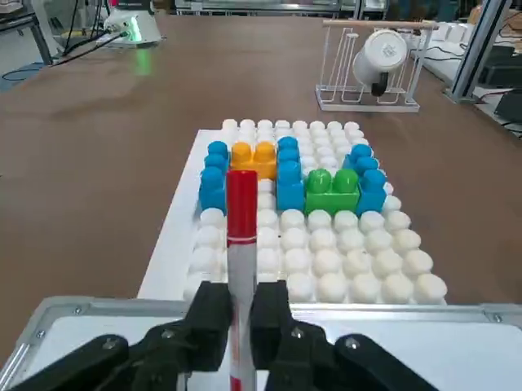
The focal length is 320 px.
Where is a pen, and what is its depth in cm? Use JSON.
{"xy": [241, 218], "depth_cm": 12.6}
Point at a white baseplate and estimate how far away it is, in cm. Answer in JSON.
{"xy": [342, 252], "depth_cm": 33.3}
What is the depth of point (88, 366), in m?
0.08
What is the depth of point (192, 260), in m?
0.32
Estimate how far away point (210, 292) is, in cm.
13.2
